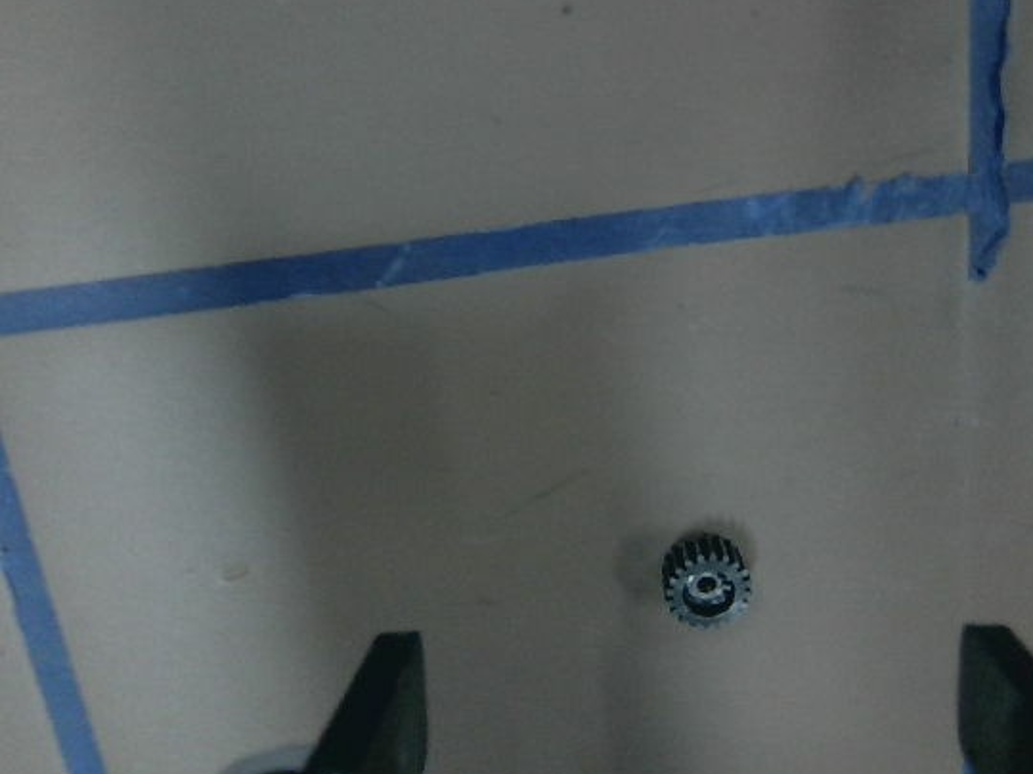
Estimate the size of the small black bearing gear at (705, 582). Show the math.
Physical size ≈ 2.2 cm
Edges: (691, 538), (719, 623)
Size in pixels = √((719 - 691)² + (623 - 538)²) = 89 px
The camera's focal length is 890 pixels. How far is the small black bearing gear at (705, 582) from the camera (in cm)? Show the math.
Distance = focal length · physical size / size in pixels = 890 · 2.2 / 89 = 22.0 cm
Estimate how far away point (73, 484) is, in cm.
21.3
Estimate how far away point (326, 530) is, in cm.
22.0
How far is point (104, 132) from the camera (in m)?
0.193
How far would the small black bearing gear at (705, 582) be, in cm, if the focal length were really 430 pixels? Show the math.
Distance = focal length · physical size / size in pixels = 430 · 2.2 / 89 = 10.6 cm
